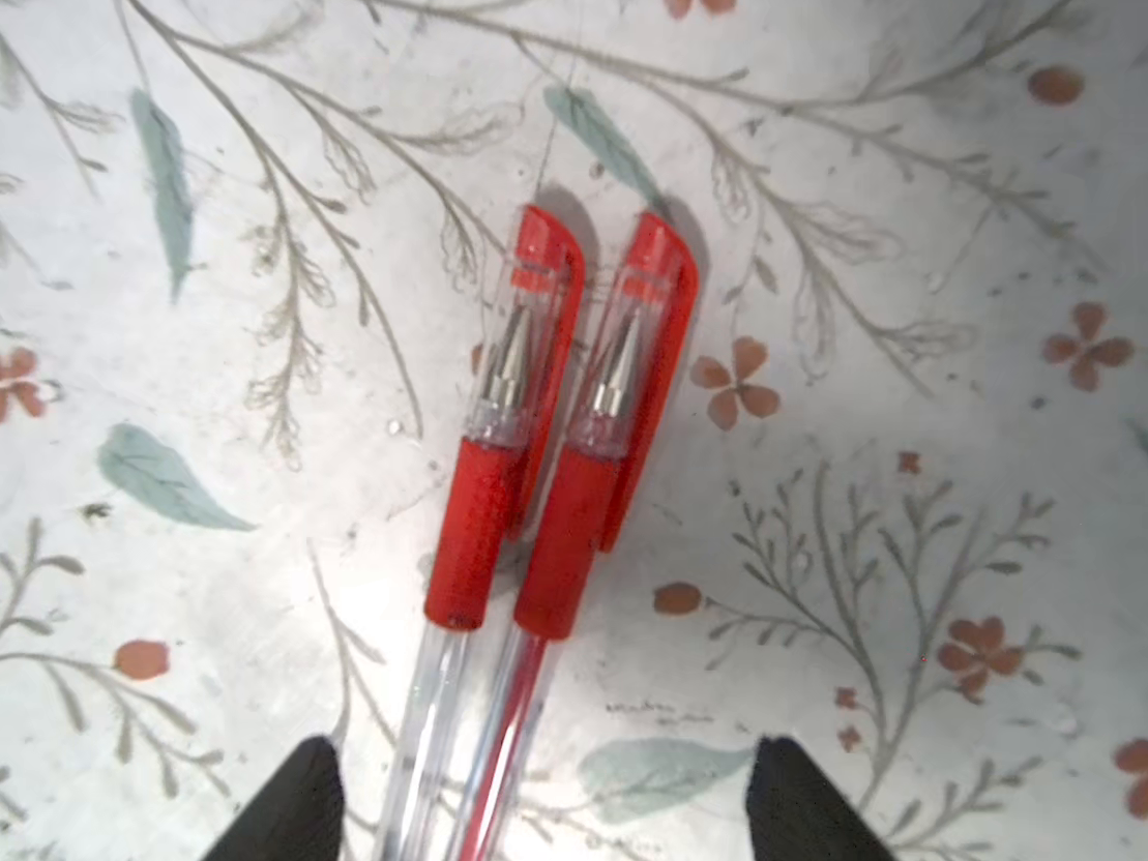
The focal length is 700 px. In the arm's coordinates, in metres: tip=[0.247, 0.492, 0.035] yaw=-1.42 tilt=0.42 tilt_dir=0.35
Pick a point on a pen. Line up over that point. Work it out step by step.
Pen: at (522, 367)
Going straight down, the gripper lands at: (575, 686)
Error right in the image ~ -0.008 m
Error up in the image ~ 0.053 m
Image right, in the arm's axes = (cos(yaw), sin(yaw)) = (cos(-1.42), sin(-1.42)) = (0.150, -0.989)
Image up, in the arm's axes = (-sin(yaw), cos(yaw)) = (0.989, 0.150)
Move = error right * image right + error up * image up = -0.008 * (0.150, -0.989) + 0.053 * (0.989, 0.150) = (0.051, 0.016) m
New position = tip + move = (0.247, 0.492) + (0.051, 0.016) = (0.298, 0.508) m
Distance to move = sqrt(0.051**2 + 0.016**2) = 0.053 m
Lined up before moving (within 0.02 m)? 0.053 >= 0.02, so no
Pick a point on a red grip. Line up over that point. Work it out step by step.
Red grip: at (488, 467)
Going straight down, the gripper lands at: (575, 686)
Error right in the image ~ -0.014 m
Error up in the image ~ 0.037 m
Image right, in the arm's axes = (cos(yaw), sin(yaw)) = (cos(-1.42), sin(-1.42)) = (0.150, -0.989)
Image up, in the arm's axes = (-sin(yaw), cos(yaw)) = (0.989, 0.150)
Move = error right * image right + error up * image up = -0.014 * (0.150, -0.989) + 0.037 * (0.989, 0.150) = (0.034, 0.019) m
New position = tip + move = (0.247, 0.492) + (0.034, 0.019) = (0.281, 0.511) m
Distance to move = sqrt(0.034**2 + 0.019**2) = 0.039 m
Lined up before moving (within 0.02 m)? 0.039 >= 0.02, so no
